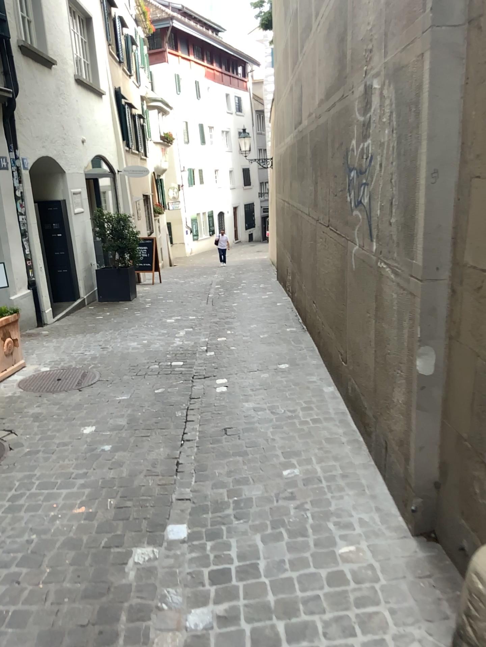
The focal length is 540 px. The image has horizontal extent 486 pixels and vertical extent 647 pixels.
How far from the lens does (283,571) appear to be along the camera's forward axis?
2184 mm

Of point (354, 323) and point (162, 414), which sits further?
point (162, 414)

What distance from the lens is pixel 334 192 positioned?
3920 mm

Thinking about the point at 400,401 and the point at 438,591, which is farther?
the point at 400,401

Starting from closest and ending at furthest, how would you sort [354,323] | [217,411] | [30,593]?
1. [30,593]
2. [354,323]
3. [217,411]

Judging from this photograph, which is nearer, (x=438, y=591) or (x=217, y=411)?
(x=438, y=591)

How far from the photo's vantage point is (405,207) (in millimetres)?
2213

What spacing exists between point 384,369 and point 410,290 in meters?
0.55

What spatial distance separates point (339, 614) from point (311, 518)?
1.97 ft

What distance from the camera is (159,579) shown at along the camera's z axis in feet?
7.27

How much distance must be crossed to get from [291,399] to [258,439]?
0.69 metres

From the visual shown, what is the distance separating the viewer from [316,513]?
2564 mm

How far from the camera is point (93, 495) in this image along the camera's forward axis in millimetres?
2879

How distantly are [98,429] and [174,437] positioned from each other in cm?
57

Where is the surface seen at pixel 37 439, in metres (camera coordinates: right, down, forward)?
(-1.37, 0.83, 3.61)

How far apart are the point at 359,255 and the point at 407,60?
126 centimetres

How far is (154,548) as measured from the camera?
2.41 meters

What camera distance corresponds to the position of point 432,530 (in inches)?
86.6

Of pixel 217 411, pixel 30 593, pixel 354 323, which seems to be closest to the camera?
pixel 30 593

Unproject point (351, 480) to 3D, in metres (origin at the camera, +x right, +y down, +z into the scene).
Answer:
(0.58, 0.86, 2.82)

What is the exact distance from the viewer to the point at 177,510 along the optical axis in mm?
2713

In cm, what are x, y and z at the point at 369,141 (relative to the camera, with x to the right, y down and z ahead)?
(66, -90, 277)

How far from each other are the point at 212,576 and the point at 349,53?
9.85ft
